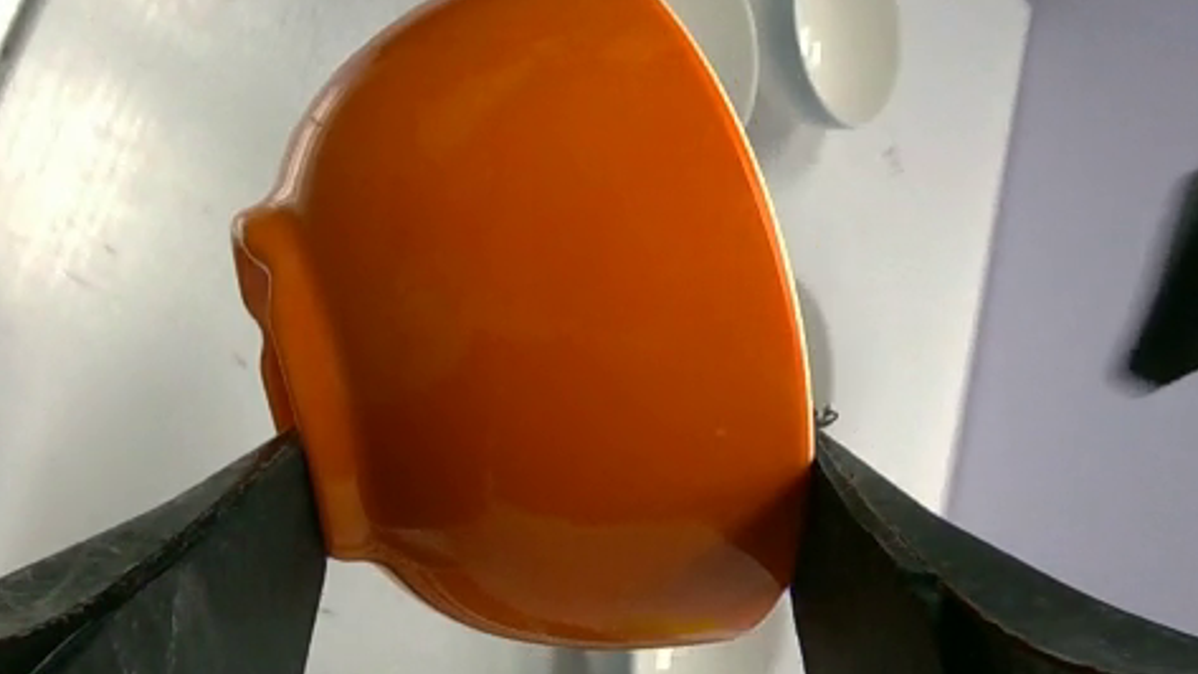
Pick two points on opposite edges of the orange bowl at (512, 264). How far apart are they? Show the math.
Real size: about 9.6 cm
Opposite edges: (420, 9), (632, 644)
Apparent size = sqrt((632 - 420)^2 + (644 - 9)^2) = 669 px
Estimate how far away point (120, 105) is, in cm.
34.6
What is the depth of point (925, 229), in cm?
76.2
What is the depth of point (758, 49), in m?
0.552
